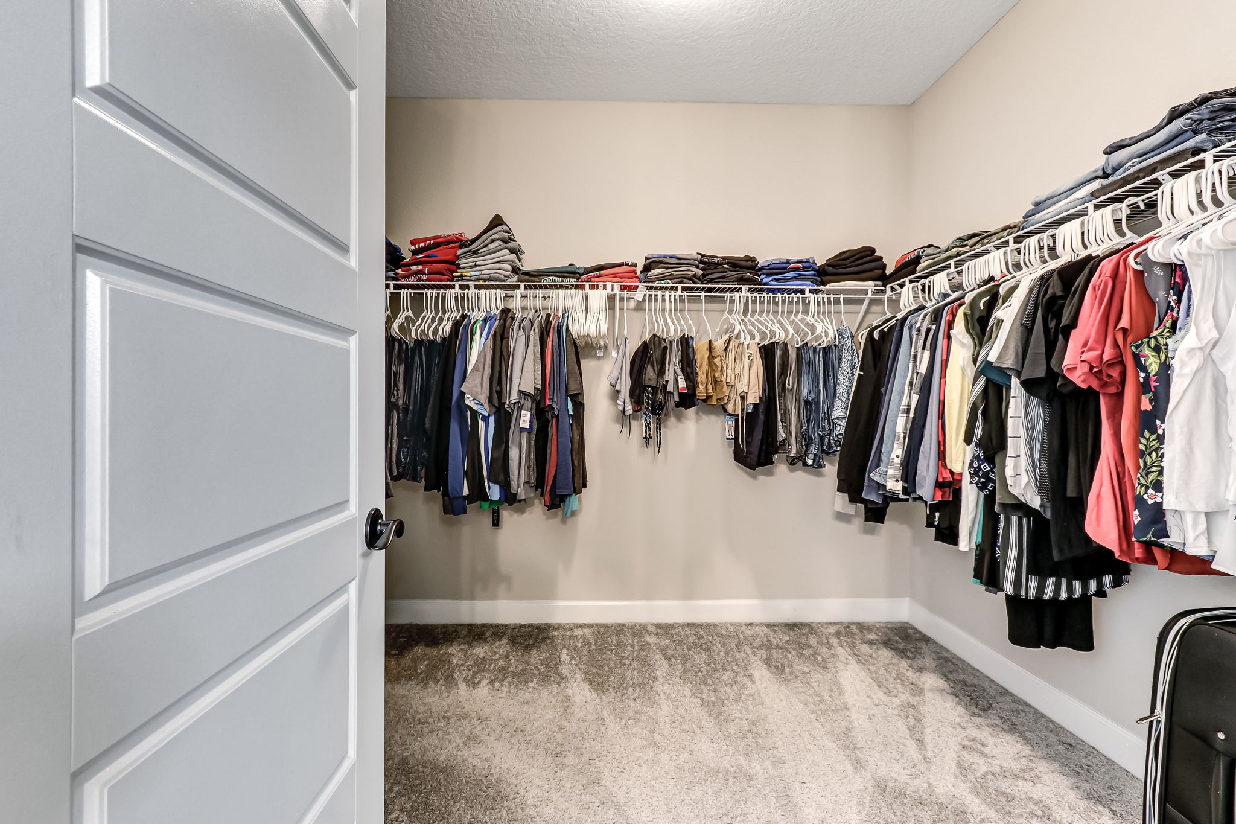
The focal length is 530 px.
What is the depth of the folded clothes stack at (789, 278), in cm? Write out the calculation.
Edge pixels: (759, 276), (820, 276)
Actual size: about 30.6 cm
Size in pixels = 820 - 759 = 61 px
Distance = focal length * actual size / size in pixels = 530 * 30.6 / 61 = 265.9 cm
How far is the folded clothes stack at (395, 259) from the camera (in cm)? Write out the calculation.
Edge pixels: (388, 237), (389, 280)
Actual size: about 21.2 cm
Size in pixels = sqrt((389 - 388)^2 + (280 - 237)^2) = 43 px
Distance = focal length * actual size / size in pixels = 530 * 21.2 / 43 = 261.3 cm
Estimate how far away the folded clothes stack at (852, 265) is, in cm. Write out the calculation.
Edge pixels: (818, 269), (886, 265)
Actual size: about 34.5 cm
Size in pixels = sqrt((886 - 818)^2 + (269 - 265)^2) = 68 px
Distance = focal length * actual size / size in pixels = 530 * 34.5 / 68 = 268.9 cm
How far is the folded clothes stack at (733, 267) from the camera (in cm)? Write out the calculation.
Edge pixels: (700, 268), (756, 268)
Actual size: about 28.4 cm
Size in pixels = 756 - 700 = 56 px
Distance = focal length * actual size / size in pixels = 530 * 28.4 / 56 = 268.8 cm
